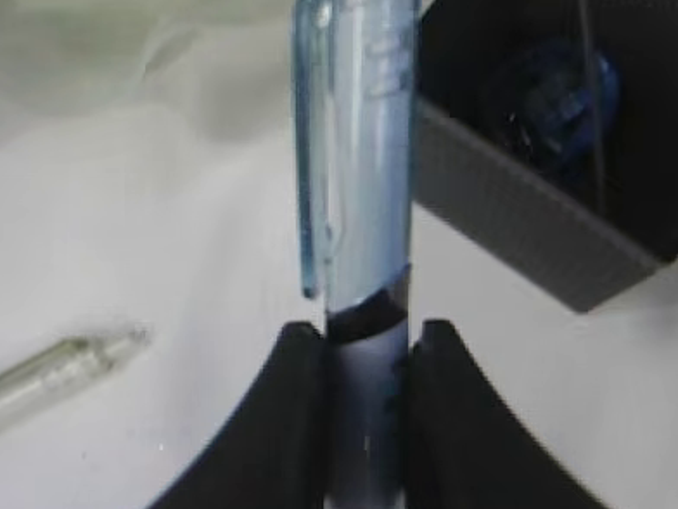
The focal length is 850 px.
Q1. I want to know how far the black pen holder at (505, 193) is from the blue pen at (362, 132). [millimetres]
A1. Approximately 102 mm

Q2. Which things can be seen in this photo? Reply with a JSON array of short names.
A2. ["translucent blue pen", "dark gripper fingers", "black open container", "round blue object inside the container", "pale pen-like object"]

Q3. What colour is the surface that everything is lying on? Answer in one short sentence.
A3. The surface is white.

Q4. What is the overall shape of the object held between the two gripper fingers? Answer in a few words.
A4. Long and thin

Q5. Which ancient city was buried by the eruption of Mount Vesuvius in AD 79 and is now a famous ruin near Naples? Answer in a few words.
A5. Pompeii

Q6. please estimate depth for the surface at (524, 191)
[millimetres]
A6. Approximately 187 mm

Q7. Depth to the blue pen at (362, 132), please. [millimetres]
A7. Approximately 103 mm

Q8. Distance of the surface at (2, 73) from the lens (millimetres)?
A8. Approximately 257 mm

